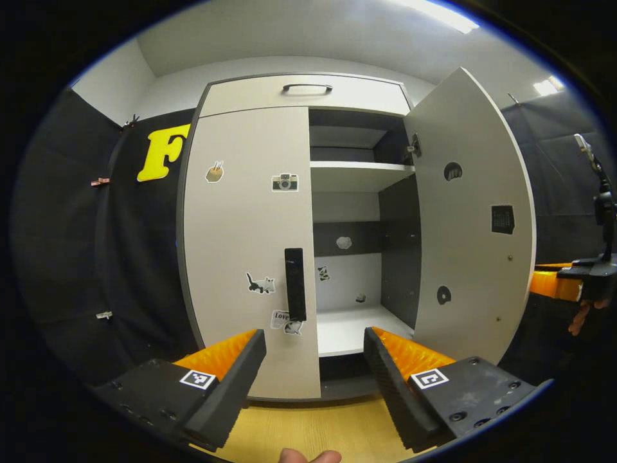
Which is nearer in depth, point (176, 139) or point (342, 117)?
Point (342, 117).

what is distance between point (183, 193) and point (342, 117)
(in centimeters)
Around 41.4 centimetres.

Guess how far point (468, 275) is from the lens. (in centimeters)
Around 24.7 centimetres.

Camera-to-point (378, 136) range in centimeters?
Around 54.0 centimetres.

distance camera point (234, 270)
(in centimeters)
Around 36.0 centimetres.

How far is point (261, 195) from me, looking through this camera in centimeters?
Around 36.7 centimetres.

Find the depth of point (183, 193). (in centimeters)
Around 35.4 centimetres.

